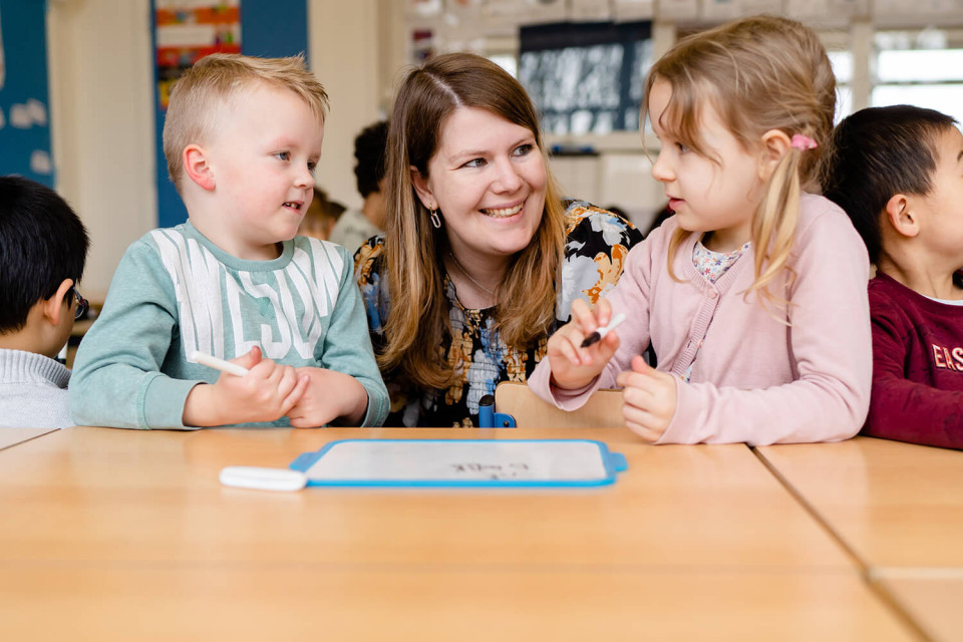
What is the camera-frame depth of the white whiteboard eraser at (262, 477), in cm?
71.3
